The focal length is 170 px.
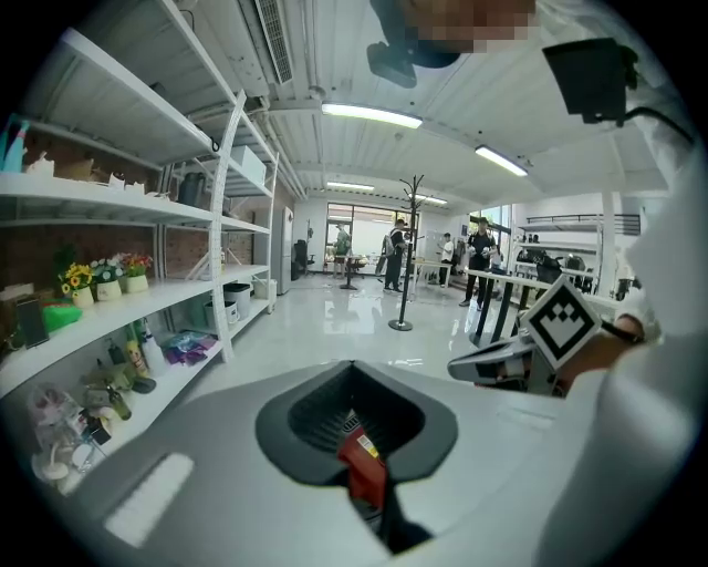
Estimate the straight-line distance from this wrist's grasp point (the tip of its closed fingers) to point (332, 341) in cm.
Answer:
141.8

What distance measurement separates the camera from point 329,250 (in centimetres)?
498.6

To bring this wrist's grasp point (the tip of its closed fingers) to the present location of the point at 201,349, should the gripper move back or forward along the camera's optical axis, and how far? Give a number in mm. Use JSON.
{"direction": "forward", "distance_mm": 637}

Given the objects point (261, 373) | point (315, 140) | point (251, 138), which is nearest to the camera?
point (261, 373)

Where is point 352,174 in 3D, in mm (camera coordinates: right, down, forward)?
(10, -2435, 3428)

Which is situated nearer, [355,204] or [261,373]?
[261,373]

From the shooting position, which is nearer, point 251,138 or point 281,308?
point 251,138

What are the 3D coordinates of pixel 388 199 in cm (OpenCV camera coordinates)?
(113.9, -250.9, 478.8)

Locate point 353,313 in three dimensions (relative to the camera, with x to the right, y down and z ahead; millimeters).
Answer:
(20, 432, 2165)

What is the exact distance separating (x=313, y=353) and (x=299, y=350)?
0.124 m

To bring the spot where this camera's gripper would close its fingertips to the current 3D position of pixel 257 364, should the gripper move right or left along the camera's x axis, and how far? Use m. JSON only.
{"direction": "left", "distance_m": 0.658}

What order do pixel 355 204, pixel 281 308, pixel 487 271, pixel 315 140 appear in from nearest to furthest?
pixel 487 271, pixel 281 308, pixel 315 140, pixel 355 204

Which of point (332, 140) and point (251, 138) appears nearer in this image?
point (251, 138)

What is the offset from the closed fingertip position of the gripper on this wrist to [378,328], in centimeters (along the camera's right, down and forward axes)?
(28.5, 46.1, 165.4)

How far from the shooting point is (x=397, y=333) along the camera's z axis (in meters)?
1.652

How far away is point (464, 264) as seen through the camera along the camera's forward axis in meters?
5.568

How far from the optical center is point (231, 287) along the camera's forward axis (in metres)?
1.220

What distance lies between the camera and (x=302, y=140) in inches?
95.59

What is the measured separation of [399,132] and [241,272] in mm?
2970

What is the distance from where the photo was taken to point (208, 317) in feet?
3.240

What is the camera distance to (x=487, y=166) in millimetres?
2374

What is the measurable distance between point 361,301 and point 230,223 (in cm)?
214.5

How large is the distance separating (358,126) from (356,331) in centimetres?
296.8

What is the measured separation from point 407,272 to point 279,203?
3.474 meters

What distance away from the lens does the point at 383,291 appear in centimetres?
355.6

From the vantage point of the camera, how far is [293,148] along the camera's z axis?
8.842 ft

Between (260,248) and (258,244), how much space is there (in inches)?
3.29
